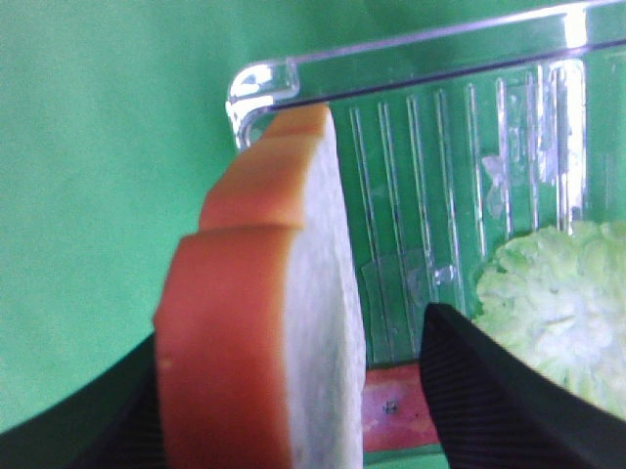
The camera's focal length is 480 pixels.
Distance of point (181, 48) from the lens?

Close to 17.9 centimeters.

Distance of point (23, 156) from the lens?

Close to 19.0 centimeters.

Distance of point (89, 42) from the lens?

Close to 17.8 centimeters.

Distance of point (394, 266) from the lens?

Close to 20.6 centimeters.

Distance of point (367, 332) from the lens?

Close to 21.5 centimeters.

Distance of point (459, 97) from the lens?

Close to 18.5 centimeters.

